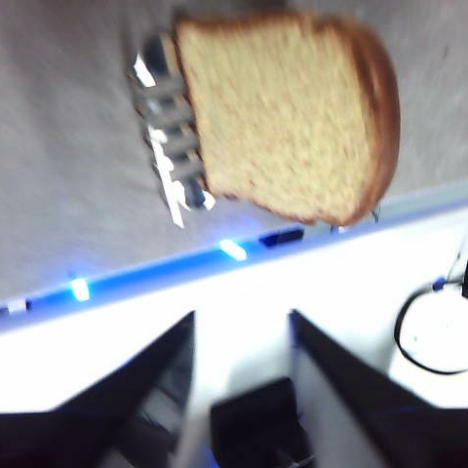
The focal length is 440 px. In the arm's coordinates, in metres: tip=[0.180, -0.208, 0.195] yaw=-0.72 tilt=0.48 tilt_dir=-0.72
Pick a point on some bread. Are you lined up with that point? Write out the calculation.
Bread: at (292, 95)
Spot straight below the gripper: (105, 187)
Gap right in the picture ≈ 0.078 m
Gap up in the picture ≈ 0.058 m
Picture right, in the arm's axes = (cos(yaw), sin(yaw)) = (cos(-0.72), sin(-0.72)) = (0.752, -0.659)
Picture up, in the arm's axes = (-sin(yaw), cos(yaw)) = (0.659, 0.752)
Move = gap right × picture right + gap up × picture up = 0.078 × (0.752, -0.659) + 0.058 × (0.659, 0.752) = (0.097, -0.008) m
New position = tip + move = (0.180, -0.208) + (0.097, -0.008) = (0.277, -0.216) m
Distance to move = √(0.097² + (-0.008)²) = 0.097 m
Lined up (within 0.02 m)? 0.097 ≥ 0.02, so no
